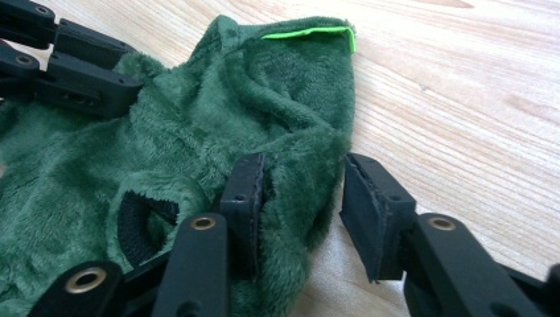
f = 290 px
Please report the distance between the lens and the spot at pixel (272, 164). Reply in plain English.
The spot at pixel (272, 164) lies at roughly 8.6 cm from the camera.

If I'm looking through this camera, how far away is the spot at pixel (115, 97)? Reply in plain English.
Along the camera's viewing axis, the spot at pixel (115, 97) is 13.0 cm out.

i need the depth for the spot at pixel (17, 208)
Reply in plain English.
By my estimate, the spot at pixel (17, 208) is 10.2 cm from the camera.

How much distance separates the camera from the spot at pixel (241, 143)? Reply in plain English.
In camera coordinates, the spot at pixel (241, 143) has a depth of 11.5 cm.

For the log: distance between the spot at pixel (461, 69) and the spot at pixel (272, 164)? Reply in plain English.
The spot at pixel (272, 164) lies at a distance from the spot at pixel (461, 69) of about 11.7 cm.

